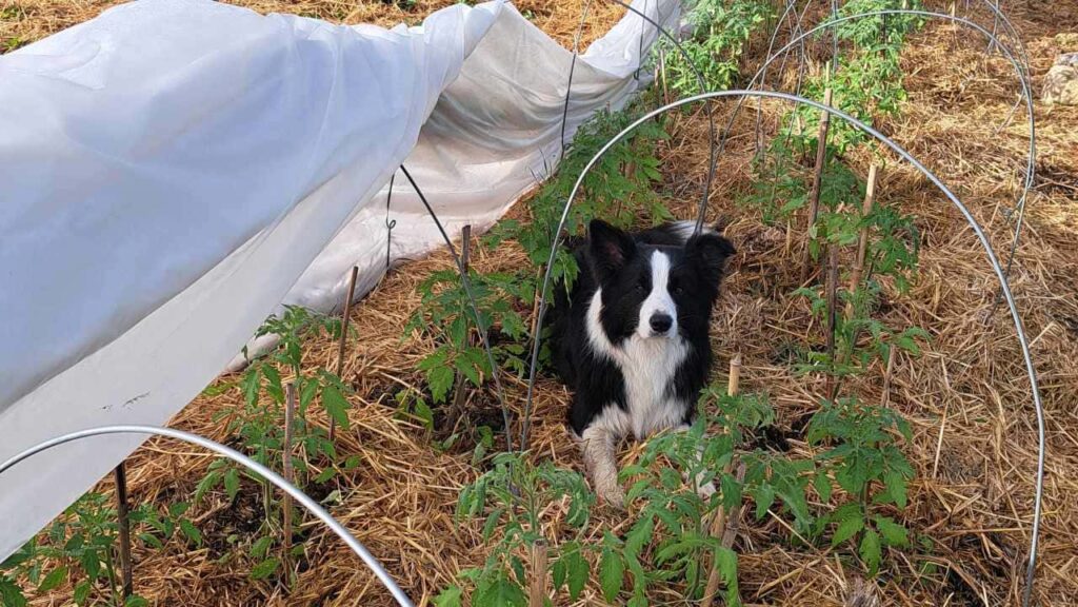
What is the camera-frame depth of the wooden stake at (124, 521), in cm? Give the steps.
Edge pixels: (119, 463), (128, 596)
True size across the view ≈ 32.3 cm
Size in pixels = sqrt((128 - 119)^2 + (596 - 463)^2) = 133 px
Focal length ≈ 880 px
Depth = focal length * true size / size in pixels = 880 * 32.3 / 133 = 213.7 cm
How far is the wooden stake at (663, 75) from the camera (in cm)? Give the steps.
Edge pixels: (661, 47), (664, 103)
True size across the view ≈ 30.8 cm
Size in pixels = sqrt((664 - 661)^2 + (103 - 47)^2) = 56 px
Depth = focal length * true size / size in pixels = 880 * 30.8 / 56 = 484.0 cm
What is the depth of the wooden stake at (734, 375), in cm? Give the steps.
Edge pixels: (736, 355), (732, 395)
True size across the view ≈ 9.4 cm
Size in pixels = sqrt((736 - 732)^2 + (395 - 355)^2) = 40 px
Depth = focal length * true size / size in pixels = 880 * 9.4 / 40 = 206.8 cm
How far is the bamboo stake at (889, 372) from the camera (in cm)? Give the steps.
Edge pixels: (893, 345), (884, 405)
True size across the view ≈ 18.3 cm
Size in pixels = sqrt((893 - 884)^2 + (405 - 345)^2) = 61 px
Depth = focal length * true size / size in pixels = 880 * 18.3 / 61 = 264.0 cm
